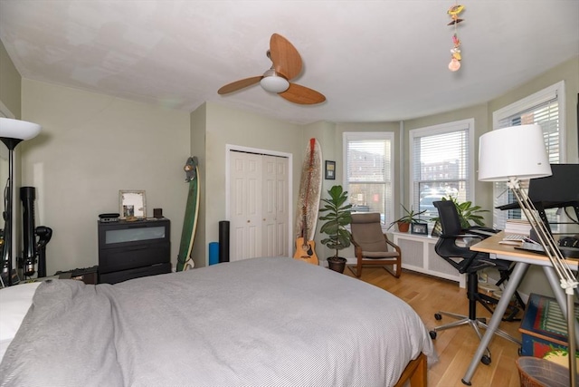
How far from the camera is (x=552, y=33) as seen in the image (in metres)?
1.87

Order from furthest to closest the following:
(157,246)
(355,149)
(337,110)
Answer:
(355,149)
(337,110)
(157,246)

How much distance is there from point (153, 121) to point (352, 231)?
11.5ft

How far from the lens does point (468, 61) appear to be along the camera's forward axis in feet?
7.36

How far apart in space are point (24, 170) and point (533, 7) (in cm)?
479

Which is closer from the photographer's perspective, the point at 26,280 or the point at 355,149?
the point at 26,280

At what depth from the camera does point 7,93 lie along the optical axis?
7.07ft

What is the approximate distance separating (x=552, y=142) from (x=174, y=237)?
4.81m

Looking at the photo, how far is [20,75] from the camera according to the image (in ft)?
8.18

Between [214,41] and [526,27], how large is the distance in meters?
2.43

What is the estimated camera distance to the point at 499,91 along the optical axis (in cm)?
295

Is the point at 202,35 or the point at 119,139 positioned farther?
the point at 119,139

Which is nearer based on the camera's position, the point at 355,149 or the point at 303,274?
the point at 303,274

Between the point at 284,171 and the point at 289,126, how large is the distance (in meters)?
0.83

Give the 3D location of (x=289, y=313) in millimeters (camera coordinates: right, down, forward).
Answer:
(-2, 612, 1203)

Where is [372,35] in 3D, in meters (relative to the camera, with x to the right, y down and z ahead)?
(0.66, -1.25, 1.87)

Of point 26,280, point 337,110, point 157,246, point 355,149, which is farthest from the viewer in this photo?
point 355,149

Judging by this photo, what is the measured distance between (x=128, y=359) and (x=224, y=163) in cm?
284

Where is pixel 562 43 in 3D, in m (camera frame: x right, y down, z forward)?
(2.33, -1.27, 2.00)

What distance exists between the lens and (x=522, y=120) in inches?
112

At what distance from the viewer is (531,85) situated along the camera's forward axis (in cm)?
266

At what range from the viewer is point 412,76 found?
2.54m

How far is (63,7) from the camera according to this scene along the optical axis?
160 centimetres
